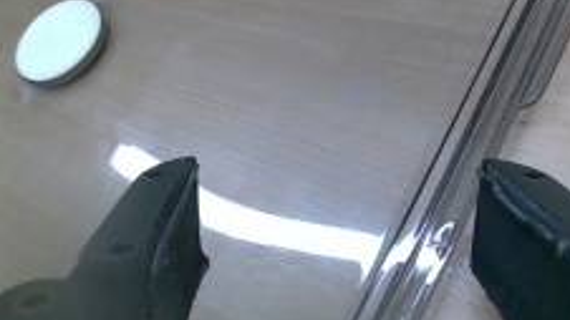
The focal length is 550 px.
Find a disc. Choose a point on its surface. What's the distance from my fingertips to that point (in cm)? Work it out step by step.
Where the fingertips would meet: at (332, 195), depth ≈ 11.2 cm
Disc: at (59, 41), depth ≈ 19.9 cm
Forward = object depth - fingertip depth = 19.9 - 11.2 = 8.7 cm
Right of the fingertips ≈ -9.2 cm
Down from the fingertips ≈ -5.1 cm
Straight-line distance = √(forward² + right² + down²) = √(8.7² + (-9.2)² + (-5.1)²) = 13.7 cm
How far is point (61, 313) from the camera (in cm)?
6.3
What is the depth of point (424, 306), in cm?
12.0
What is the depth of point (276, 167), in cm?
14.8
